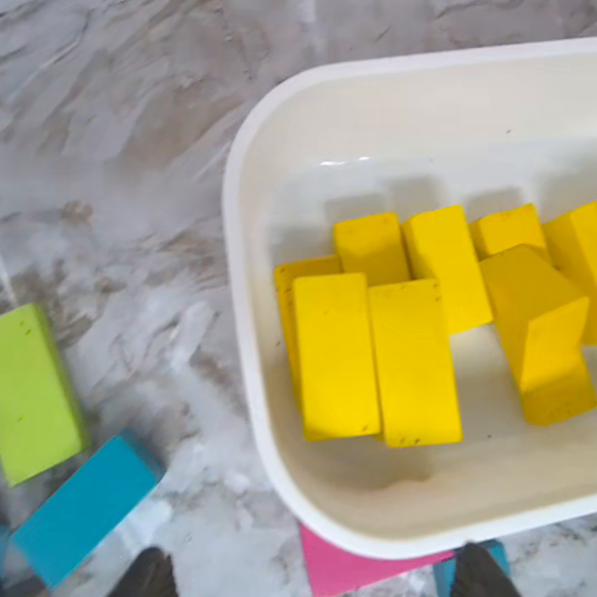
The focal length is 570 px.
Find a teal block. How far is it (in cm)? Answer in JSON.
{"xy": [69, 525], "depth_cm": 20.5}
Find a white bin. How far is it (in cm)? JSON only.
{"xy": [560, 123], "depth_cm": 27.5}
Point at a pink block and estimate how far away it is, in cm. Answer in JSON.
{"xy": [339, 572], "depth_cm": 22.6}
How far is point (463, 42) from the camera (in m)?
0.289
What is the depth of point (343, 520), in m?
0.186
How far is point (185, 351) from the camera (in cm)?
24.4
